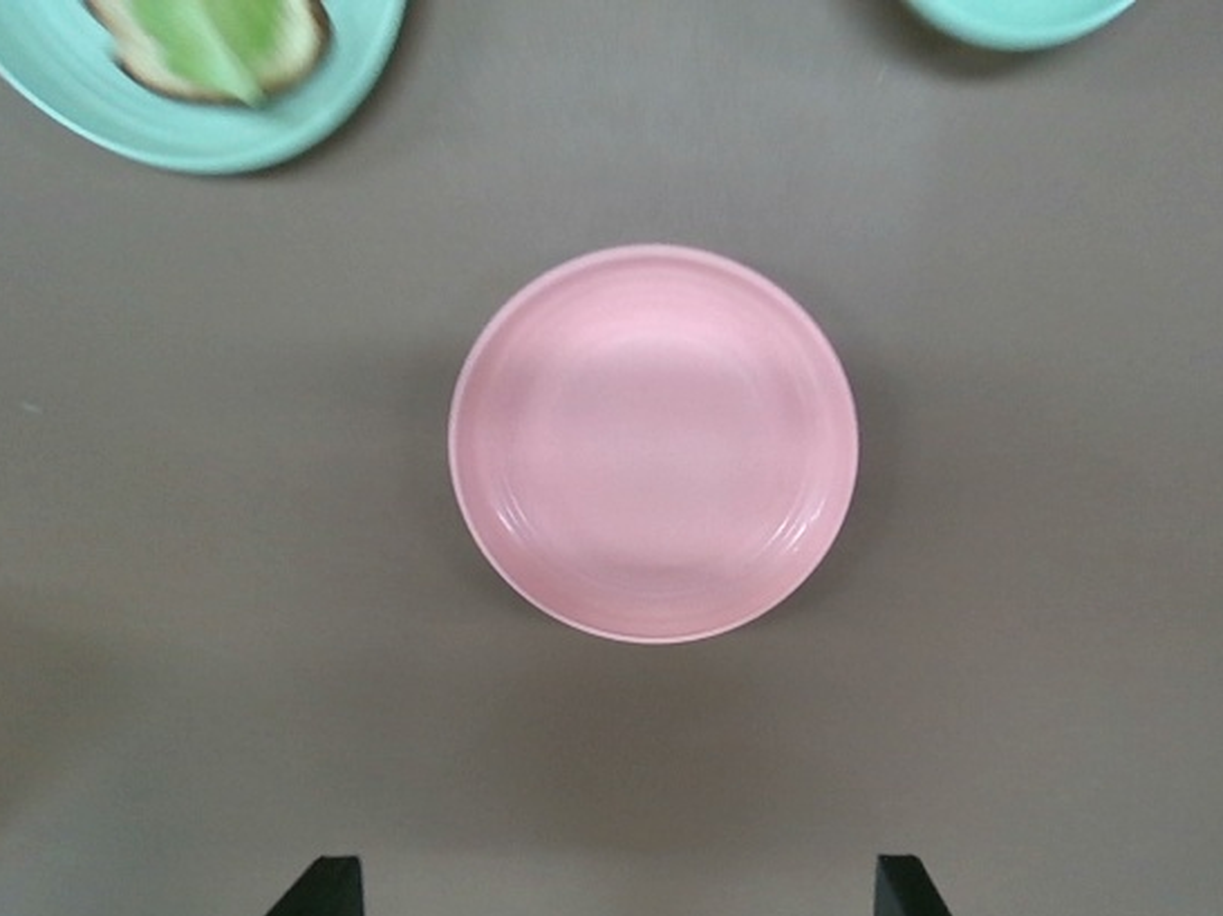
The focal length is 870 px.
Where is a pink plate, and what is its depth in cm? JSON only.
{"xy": [657, 435], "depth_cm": 44.0}
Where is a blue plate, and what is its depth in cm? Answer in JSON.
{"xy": [45, 45], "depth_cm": 37.3}
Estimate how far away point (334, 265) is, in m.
0.417
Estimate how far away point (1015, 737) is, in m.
0.508
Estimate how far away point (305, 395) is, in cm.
43.8
